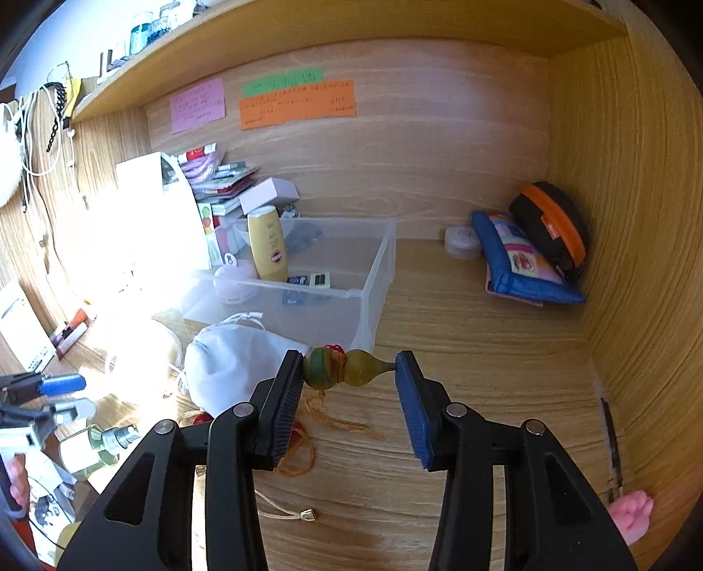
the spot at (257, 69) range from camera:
31 cm
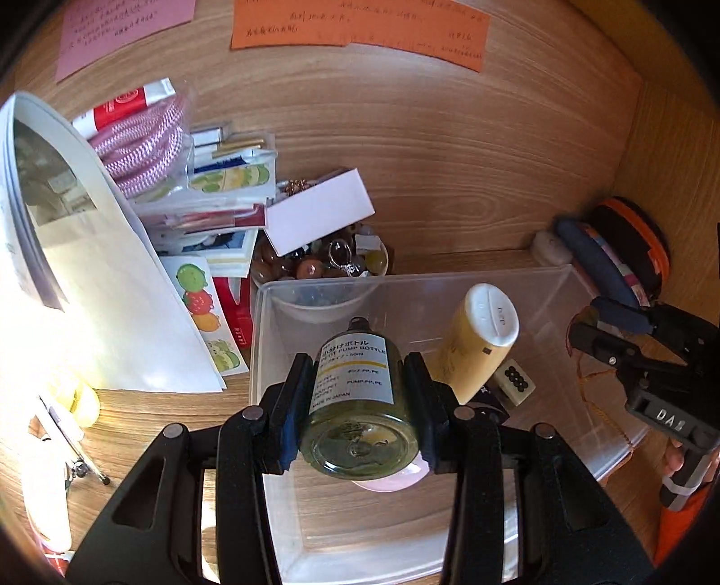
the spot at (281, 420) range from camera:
7 cm
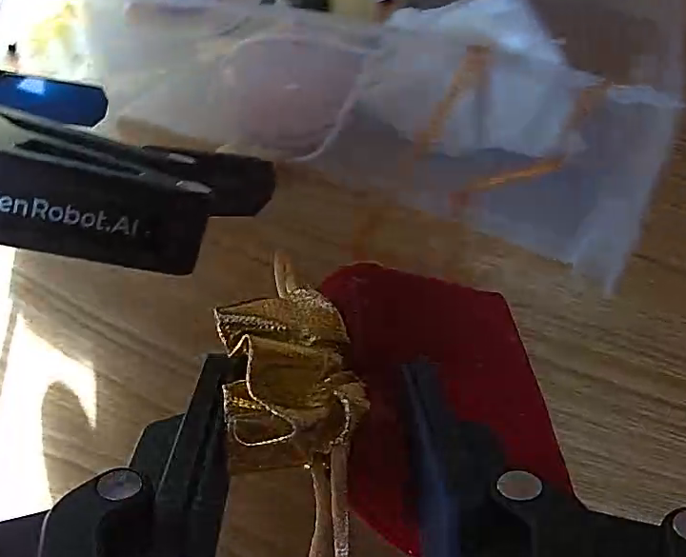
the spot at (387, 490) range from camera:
11 cm
